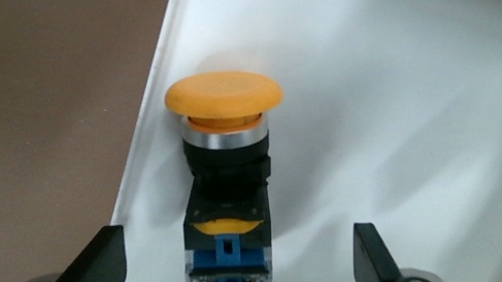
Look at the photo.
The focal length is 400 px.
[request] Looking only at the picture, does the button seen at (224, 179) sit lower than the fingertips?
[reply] no
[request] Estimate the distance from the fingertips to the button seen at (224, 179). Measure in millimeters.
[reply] approximately 45 millimeters
